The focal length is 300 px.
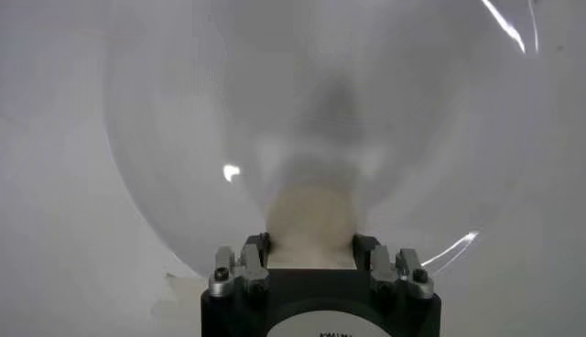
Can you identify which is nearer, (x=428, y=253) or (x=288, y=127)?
(x=288, y=127)

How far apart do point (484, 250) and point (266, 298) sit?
0.216 metres

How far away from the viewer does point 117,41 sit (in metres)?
0.209

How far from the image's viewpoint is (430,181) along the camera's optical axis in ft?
0.821

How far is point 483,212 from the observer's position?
25.8cm

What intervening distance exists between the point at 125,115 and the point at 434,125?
236 mm

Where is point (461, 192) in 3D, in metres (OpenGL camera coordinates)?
(0.138, -0.017, -0.253)

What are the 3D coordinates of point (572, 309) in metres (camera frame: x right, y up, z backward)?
(0.259, -0.129, -0.284)

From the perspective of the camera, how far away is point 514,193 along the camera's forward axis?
0.256 metres

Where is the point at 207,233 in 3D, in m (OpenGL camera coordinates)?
(-0.073, -0.051, -0.250)

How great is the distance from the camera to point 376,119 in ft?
0.785

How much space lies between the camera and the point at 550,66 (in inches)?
9.38

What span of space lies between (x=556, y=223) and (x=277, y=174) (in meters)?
0.248

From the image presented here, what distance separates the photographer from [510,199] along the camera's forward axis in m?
0.257

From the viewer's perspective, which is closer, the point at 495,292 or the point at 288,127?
the point at 288,127

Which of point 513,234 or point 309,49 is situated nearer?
point 309,49

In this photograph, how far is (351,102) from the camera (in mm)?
236

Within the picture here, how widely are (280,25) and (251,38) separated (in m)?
0.024

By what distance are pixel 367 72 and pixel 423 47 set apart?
46mm

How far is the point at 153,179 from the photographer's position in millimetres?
236

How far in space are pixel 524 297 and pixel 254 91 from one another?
0.996ft
